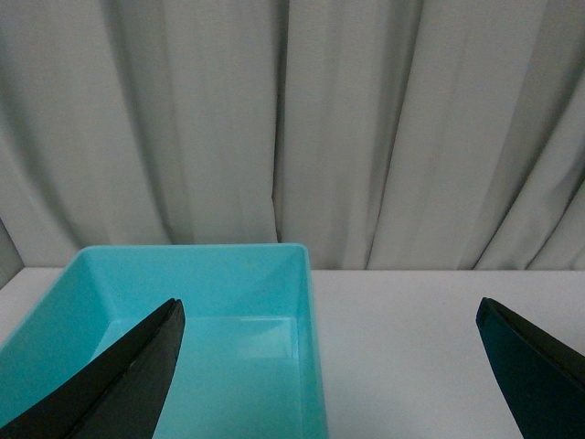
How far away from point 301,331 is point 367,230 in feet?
0.559

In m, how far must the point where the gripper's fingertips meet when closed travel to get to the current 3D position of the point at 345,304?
0.373

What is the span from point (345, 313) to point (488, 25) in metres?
0.336

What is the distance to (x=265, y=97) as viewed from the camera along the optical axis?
373 millimetres

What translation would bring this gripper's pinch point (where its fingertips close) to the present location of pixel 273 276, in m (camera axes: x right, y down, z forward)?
(-0.029, 0.036, 0.305)

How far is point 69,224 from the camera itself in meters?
0.485

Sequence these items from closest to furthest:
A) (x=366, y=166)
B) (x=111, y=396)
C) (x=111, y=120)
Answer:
(x=111, y=396), (x=111, y=120), (x=366, y=166)

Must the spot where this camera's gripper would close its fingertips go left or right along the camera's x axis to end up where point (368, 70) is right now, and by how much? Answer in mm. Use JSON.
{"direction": "right", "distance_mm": 68}

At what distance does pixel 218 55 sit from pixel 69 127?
0.640ft

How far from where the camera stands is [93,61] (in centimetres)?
35.0

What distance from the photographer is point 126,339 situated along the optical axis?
0.080m

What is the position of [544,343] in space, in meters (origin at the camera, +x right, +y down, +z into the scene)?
(0.056, 0.026, 0.080)

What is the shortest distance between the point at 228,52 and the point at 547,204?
422mm

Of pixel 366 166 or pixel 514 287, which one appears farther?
pixel 514 287

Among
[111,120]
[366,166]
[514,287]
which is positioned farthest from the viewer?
[514,287]

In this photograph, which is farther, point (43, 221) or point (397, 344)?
point (43, 221)

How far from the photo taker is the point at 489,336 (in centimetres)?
9.7

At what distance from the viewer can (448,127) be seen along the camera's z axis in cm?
38.9

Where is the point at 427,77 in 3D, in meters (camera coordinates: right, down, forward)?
(0.134, -0.146, 0.360)

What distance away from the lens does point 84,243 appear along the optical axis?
50.6 cm

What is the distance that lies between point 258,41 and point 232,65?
0.108 ft

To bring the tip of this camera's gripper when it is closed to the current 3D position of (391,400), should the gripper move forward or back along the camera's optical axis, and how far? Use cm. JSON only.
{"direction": "forward", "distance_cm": 25.3}

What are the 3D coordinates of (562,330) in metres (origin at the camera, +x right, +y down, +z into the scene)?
(0.323, 0.126, 0.432)

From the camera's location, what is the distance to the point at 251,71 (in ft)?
1.171

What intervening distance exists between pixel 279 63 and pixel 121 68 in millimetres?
157

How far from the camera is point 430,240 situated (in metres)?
0.487

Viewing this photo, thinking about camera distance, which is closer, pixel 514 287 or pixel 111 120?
pixel 111 120
